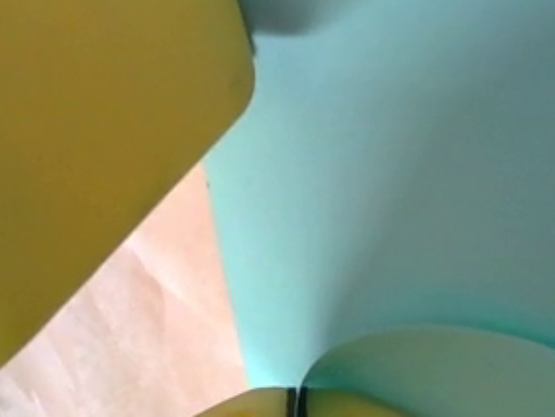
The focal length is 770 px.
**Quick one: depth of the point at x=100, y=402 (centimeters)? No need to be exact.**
17cm

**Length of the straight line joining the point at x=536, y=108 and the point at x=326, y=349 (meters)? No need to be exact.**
0.05m

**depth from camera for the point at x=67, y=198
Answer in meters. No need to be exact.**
0.06m

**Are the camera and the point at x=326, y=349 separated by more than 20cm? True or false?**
False

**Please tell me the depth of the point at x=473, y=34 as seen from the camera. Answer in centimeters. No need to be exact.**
6cm

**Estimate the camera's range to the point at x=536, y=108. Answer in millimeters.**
61mm

